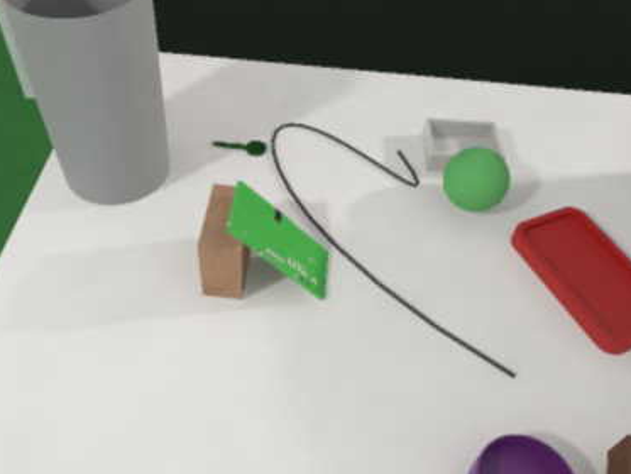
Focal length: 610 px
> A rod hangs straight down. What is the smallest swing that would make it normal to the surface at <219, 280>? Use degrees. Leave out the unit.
90
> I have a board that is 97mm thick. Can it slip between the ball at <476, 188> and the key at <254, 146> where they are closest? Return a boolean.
true
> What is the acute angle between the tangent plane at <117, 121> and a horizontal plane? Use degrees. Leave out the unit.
89
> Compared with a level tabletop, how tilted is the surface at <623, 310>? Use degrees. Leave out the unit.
0
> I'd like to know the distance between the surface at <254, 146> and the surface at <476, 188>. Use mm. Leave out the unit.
208
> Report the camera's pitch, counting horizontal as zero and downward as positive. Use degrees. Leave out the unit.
50
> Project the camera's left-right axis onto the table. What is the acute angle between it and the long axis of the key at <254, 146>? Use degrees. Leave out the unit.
6
